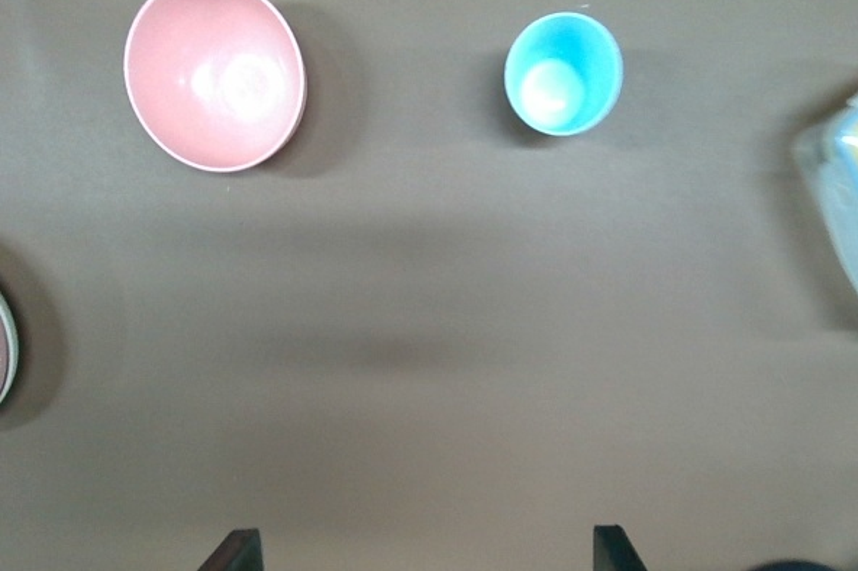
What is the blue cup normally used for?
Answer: It is normally used for holding drinks.
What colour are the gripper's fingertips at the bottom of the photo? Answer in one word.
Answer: Black
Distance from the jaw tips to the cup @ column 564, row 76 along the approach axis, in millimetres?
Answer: ~303 mm
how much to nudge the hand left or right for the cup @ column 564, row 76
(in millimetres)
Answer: Right: 90 mm
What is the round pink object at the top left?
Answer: A bowl
